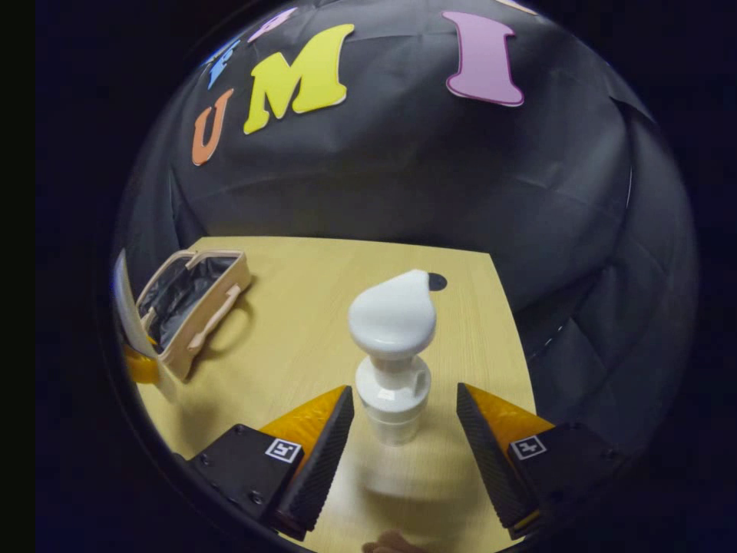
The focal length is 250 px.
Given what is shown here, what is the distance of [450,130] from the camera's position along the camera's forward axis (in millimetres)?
365

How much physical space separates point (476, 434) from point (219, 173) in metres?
0.897

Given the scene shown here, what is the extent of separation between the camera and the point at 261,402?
0.252 metres

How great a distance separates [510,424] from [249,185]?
760 millimetres

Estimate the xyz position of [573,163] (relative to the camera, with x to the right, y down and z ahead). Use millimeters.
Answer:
(427, -291, 320)

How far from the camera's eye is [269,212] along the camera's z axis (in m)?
0.624

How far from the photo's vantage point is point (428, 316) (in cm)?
9.7

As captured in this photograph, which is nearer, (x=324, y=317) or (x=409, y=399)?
(x=409, y=399)

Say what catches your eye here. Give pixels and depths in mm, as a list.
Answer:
- pump bottle [391,361]: 97 mm
- table [295,330]: 361 mm

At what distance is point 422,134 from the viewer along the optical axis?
0.385 metres

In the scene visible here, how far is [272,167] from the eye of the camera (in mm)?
529

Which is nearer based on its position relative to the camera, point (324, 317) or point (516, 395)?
point (516, 395)

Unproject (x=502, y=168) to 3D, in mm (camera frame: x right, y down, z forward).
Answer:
(262, -256, 388)

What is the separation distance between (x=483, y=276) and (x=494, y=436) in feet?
1.373

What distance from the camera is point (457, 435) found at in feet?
0.650

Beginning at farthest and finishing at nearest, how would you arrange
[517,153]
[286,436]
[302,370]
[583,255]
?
1. [583,255]
2. [517,153]
3. [302,370]
4. [286,436]

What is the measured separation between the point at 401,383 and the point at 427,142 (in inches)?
18.45

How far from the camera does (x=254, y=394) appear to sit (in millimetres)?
262
